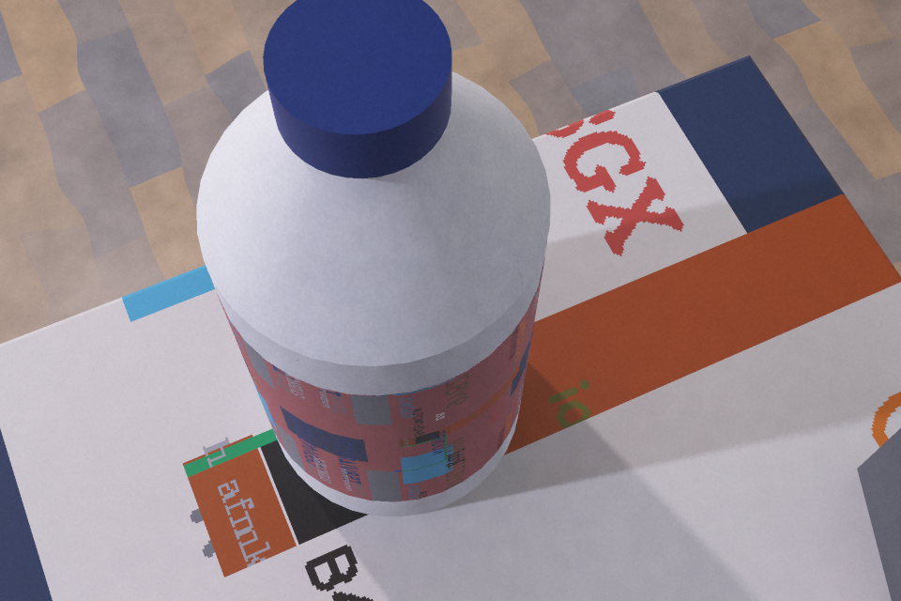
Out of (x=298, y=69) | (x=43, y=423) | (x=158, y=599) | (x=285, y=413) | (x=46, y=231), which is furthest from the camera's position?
(x=46, y=231)

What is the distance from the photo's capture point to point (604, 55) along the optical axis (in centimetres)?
122.2

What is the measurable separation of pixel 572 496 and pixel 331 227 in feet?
0.459

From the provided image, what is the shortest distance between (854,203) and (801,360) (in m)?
0.878

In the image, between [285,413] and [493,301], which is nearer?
[493,301]

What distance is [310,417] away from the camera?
24.9 centimetres

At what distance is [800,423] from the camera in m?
0.322

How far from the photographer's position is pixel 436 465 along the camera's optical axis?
0.276 m

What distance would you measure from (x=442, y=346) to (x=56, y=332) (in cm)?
16.1

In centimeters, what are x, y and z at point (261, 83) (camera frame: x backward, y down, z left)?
(-120.6, -22.4, 19.5)

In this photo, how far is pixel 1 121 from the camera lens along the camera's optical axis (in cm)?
118.5

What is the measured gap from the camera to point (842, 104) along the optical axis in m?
1.197

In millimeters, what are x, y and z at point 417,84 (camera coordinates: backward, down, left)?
(-184, -34, 5)

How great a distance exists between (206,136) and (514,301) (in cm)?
100.7

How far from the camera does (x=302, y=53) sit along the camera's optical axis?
0.611ft

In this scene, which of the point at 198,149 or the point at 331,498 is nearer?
the point at 331,498

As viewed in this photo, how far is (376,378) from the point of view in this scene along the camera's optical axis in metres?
0.220
